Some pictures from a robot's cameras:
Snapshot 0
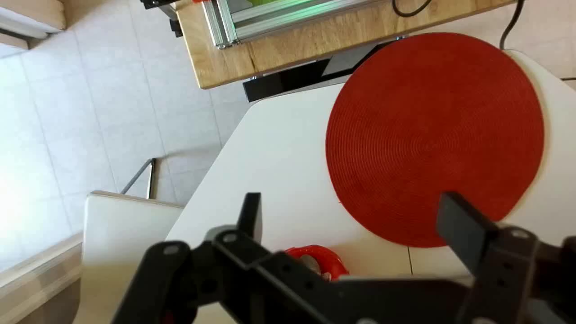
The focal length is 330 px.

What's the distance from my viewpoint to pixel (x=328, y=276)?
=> 550 mm
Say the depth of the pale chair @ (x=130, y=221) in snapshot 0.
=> 824 mm
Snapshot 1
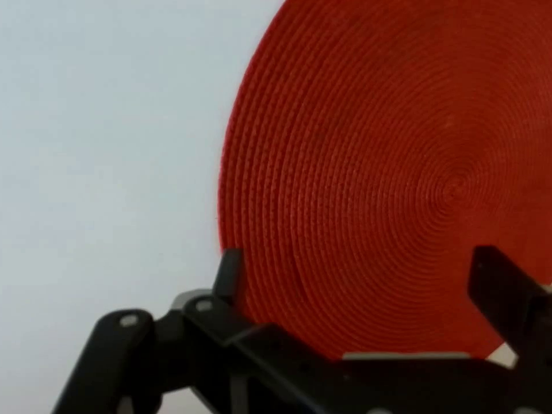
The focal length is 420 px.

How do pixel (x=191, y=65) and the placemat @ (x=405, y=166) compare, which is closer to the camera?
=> Pixel (x=191, y=65)
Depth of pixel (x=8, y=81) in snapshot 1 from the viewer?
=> 187 mm
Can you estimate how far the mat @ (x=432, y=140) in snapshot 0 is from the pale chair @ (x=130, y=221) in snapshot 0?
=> 717 mm
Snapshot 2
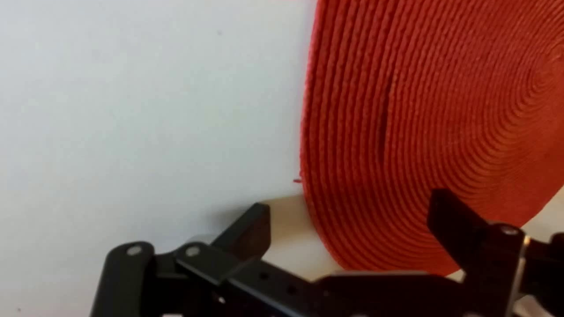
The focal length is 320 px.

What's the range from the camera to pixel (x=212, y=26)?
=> 103 mm
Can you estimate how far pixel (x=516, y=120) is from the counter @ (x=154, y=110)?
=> 223 mm
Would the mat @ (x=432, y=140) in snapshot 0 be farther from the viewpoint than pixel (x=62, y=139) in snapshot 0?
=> No
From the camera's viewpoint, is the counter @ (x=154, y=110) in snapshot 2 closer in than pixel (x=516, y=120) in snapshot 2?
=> Yes
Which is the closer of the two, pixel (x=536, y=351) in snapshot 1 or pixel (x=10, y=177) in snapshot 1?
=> Pixel (x=536, y=351) in snapshot 1
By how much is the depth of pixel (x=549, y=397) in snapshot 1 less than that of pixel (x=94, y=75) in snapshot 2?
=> 22 mm
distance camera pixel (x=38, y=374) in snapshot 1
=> 223 mm
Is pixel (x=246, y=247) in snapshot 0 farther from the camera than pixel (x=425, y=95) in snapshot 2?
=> No
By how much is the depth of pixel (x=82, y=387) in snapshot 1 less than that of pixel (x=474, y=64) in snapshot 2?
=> 81 mm
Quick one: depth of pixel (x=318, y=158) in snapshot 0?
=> 582 mm
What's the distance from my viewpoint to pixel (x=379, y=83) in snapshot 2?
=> 140 mm
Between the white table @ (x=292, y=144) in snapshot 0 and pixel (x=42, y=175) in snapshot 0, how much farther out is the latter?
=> 847 mm
